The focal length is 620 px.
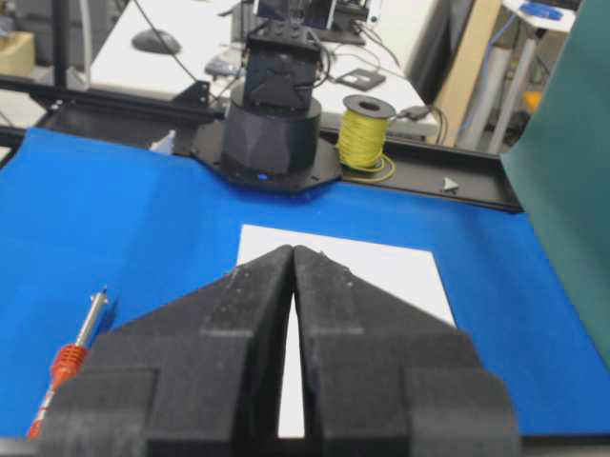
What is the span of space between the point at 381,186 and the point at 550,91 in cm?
22.4

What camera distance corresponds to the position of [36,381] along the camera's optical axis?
0.43 m

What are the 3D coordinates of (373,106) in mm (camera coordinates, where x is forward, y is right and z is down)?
(784, 91, -166)

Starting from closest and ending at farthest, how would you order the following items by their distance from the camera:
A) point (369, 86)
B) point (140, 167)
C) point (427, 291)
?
point (427, 291) → point (140, 167) → point (369, 86)

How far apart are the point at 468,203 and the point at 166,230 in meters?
0.38

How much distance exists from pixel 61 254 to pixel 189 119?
0.36m

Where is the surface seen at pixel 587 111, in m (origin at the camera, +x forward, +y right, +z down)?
(0.624, 0.289, -0.127)

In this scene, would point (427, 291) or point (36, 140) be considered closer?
point (427, 291)

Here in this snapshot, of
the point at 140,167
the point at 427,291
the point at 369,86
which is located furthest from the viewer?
the point at 369,86

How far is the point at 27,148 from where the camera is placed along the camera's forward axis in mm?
718

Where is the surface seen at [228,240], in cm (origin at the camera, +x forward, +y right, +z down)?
(61.7, -7.2, 0.3)

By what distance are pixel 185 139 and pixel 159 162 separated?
0.310 ft

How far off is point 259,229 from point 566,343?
31.4cm

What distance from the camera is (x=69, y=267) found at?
54.2 centimetres

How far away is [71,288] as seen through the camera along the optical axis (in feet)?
1.70

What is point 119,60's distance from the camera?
103.2 centimetres

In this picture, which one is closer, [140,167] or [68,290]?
[68,290]

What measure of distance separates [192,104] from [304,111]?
0.26 m

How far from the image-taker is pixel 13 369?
0.44 metres

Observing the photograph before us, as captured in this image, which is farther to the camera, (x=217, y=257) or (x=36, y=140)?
(x=36, y=140)

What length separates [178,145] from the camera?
0.80 metres

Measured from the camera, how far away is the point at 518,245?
0.71 meters

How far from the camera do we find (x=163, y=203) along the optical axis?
65.7cm
